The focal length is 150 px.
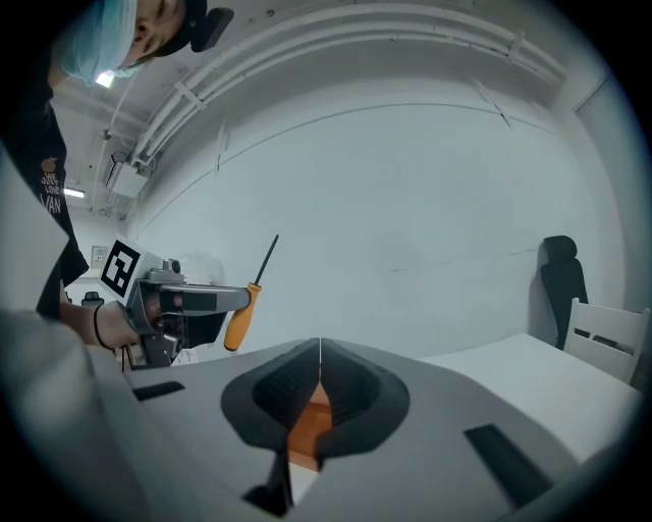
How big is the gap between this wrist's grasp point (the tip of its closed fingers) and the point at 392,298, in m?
0.690

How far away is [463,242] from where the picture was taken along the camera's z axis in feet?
2.012

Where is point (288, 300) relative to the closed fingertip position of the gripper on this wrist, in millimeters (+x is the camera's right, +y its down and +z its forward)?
(-198, 170, 734)

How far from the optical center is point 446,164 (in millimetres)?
639

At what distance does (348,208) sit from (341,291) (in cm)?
42.8

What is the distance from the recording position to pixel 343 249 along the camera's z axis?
2.534 feet

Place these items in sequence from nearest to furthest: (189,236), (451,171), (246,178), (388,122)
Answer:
1. (451,171)
2. (388,122)
3. (246,178)
4. (189,236)

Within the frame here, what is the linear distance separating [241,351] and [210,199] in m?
1.245

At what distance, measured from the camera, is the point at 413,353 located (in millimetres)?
648

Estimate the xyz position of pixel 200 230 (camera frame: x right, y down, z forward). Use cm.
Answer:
(-107.7, -25.7, 110.3)

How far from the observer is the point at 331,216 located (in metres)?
0.797

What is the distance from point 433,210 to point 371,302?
55.9 cm

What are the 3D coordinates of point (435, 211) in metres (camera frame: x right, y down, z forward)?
(0.554, -0.247, 0.658)

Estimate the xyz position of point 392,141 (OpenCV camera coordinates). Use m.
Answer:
(0.394, -0.698, 0.723)

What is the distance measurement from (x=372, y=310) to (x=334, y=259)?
1.040ft

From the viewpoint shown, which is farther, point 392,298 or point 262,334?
point 262,334

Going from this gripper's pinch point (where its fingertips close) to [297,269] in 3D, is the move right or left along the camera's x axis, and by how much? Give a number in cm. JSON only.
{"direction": "left", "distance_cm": 14.2}

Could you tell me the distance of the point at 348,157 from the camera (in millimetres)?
788

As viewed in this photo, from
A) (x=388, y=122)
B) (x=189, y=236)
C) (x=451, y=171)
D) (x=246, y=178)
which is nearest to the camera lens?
(x=451, y=171)

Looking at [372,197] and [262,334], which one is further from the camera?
[262,334]

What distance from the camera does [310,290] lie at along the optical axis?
80.9cm

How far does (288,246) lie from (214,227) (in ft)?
2.343

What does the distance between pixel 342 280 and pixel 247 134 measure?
1466 mm

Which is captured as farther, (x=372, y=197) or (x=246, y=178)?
(x=246, y=178)

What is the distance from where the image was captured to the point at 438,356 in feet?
1.362

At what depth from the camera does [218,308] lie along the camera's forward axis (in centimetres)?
15.2

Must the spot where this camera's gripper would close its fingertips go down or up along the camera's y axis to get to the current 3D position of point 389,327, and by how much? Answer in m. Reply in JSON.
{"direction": "down", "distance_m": 0.277}
